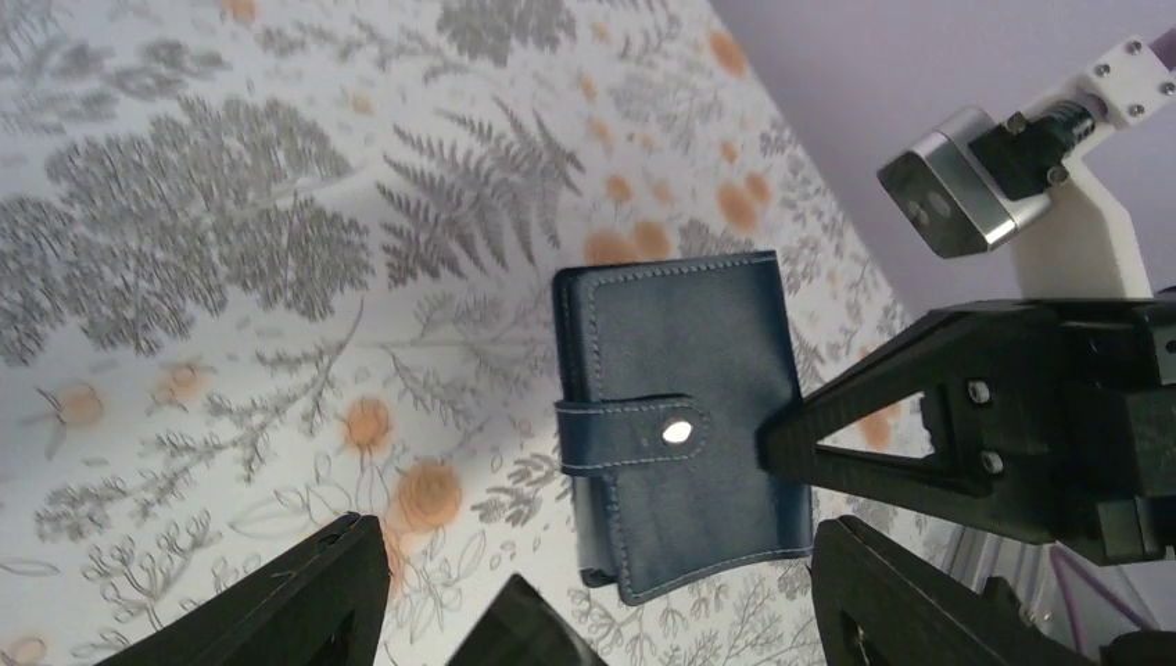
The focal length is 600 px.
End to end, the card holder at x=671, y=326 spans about 4.0 in.
